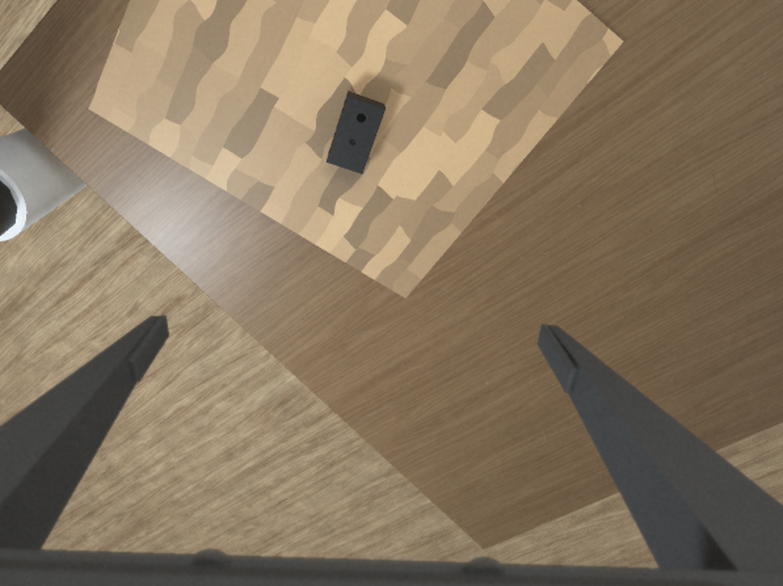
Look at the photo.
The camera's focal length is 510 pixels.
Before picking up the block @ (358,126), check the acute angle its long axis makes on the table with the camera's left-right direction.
69 deg
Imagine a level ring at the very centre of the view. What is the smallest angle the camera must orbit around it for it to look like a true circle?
31 deg
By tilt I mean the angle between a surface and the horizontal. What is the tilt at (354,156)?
0 deg
